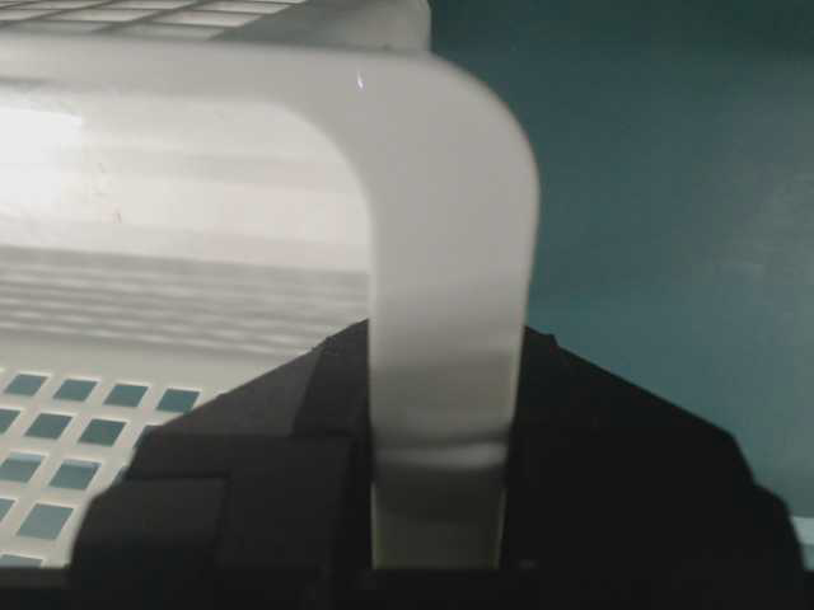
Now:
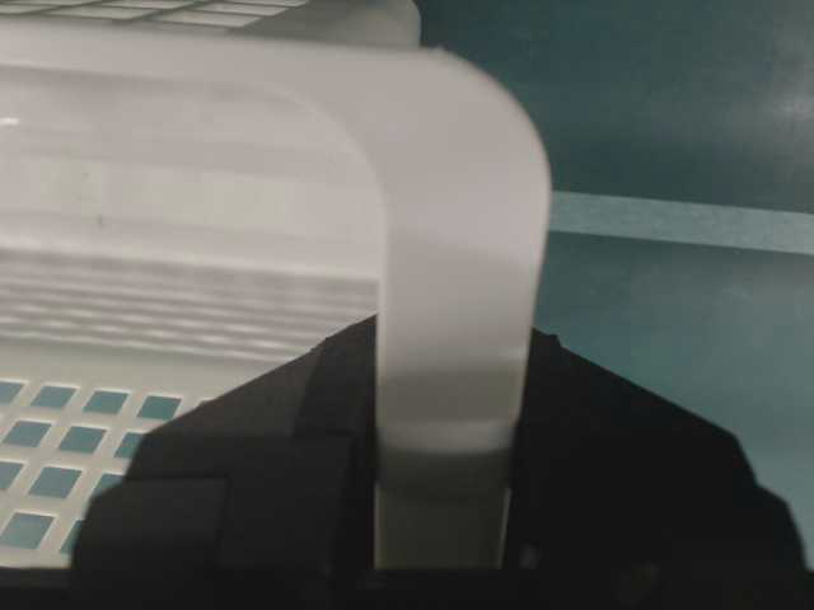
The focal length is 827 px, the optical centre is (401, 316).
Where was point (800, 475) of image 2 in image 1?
out of view
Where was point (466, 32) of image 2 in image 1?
hidden
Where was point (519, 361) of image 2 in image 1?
moved
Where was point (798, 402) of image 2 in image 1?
out of view
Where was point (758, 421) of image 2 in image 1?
out of view
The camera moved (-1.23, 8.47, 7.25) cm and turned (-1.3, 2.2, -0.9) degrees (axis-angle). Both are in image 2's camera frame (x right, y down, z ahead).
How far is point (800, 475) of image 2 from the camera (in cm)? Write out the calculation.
In image 1: out of view, so can't triangulate
Depth ~ 25.4 cm
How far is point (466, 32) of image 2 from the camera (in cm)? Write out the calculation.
In image 1: hidden, so can't triangulate
Depth ~ 19.8 cm
